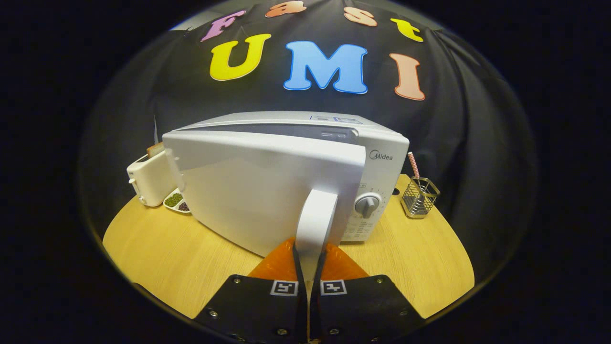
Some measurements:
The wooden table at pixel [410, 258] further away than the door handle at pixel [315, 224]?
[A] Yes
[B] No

[A]

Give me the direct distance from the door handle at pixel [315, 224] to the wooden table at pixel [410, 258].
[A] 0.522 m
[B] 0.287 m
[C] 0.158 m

[B]

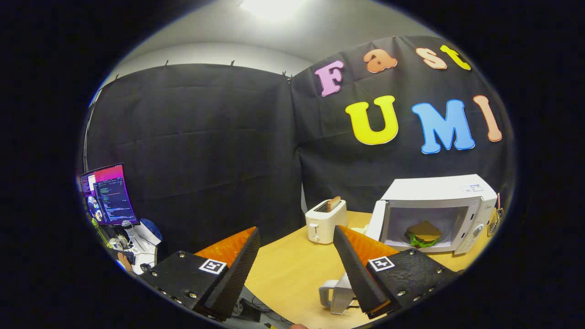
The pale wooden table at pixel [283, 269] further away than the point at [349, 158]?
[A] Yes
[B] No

[B]

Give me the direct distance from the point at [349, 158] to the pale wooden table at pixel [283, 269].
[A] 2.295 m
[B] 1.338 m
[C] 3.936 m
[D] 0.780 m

[D]

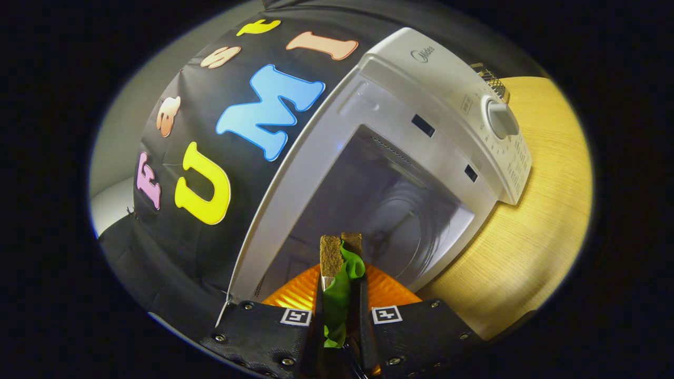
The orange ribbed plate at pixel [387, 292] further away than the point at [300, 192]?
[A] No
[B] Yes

[A]

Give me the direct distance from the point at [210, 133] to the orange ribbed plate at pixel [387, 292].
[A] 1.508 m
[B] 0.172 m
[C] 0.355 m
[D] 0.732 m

[D]

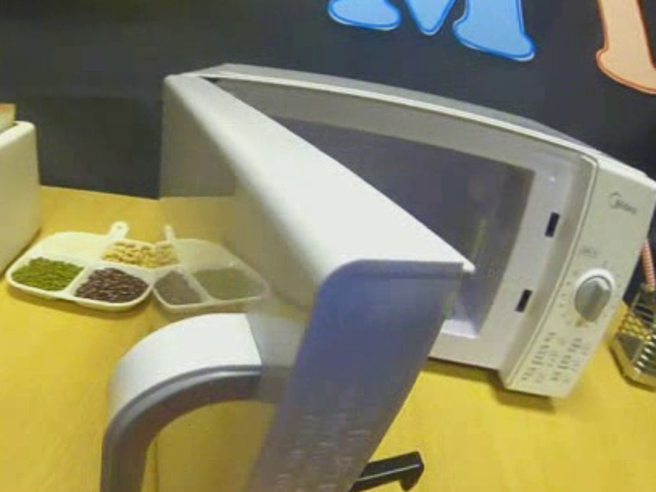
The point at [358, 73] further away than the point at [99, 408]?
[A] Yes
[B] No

[A]

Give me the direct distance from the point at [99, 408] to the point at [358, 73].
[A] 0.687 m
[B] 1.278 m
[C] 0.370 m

[A]

